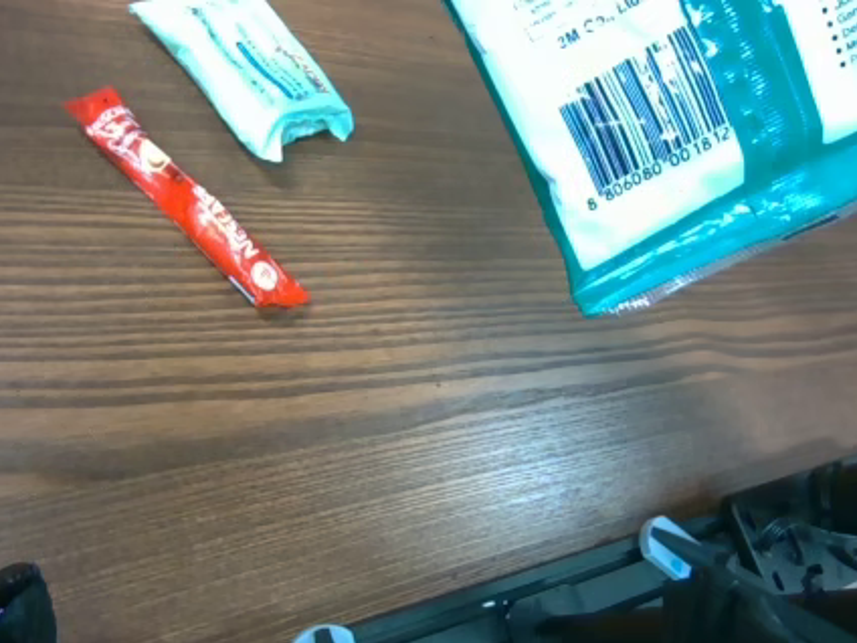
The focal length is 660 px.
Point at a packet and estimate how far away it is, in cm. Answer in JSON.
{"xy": [271, 290], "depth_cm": 33.0}
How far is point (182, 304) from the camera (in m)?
0.325
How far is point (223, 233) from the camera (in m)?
0.330
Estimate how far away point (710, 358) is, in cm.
46.5
